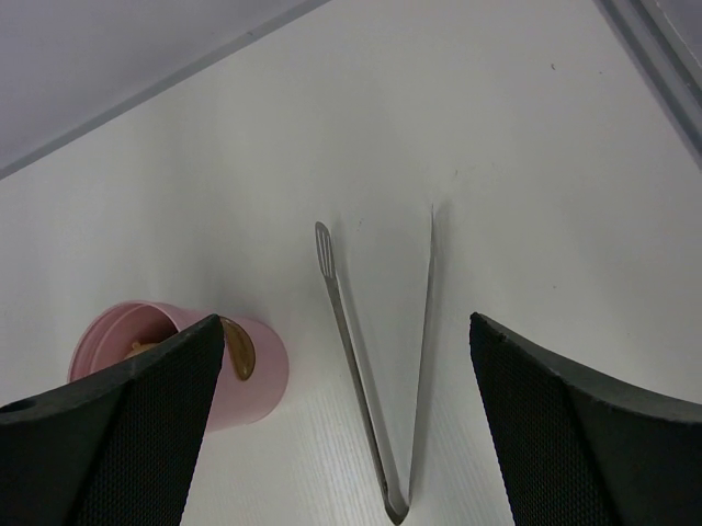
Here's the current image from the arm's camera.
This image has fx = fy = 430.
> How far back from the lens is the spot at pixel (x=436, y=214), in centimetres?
The camera is separated from the spot at pixel (x=436, y=214) by 41.3 centimetres.
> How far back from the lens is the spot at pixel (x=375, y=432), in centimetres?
The camera is separated from the spot at pixel (x=375, y=432) by 38.6 centimetres.
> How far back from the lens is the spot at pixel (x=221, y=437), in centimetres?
The camera is separated from the spot at pixel (x=221, y=437) by 43.0 centimetres.
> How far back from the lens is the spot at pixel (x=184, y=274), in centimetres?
The camera is separated from the spot at pixel (x=184, y=274) by 48.5 centimetres.
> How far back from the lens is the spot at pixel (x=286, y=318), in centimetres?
The camera is separated from the spot at pixel (x=286, y=318) by 43.6 centimetres.
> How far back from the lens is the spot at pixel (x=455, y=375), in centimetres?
The camera is separated from the spot at pixel (x=455, y=375) by 37.6 centimetres.
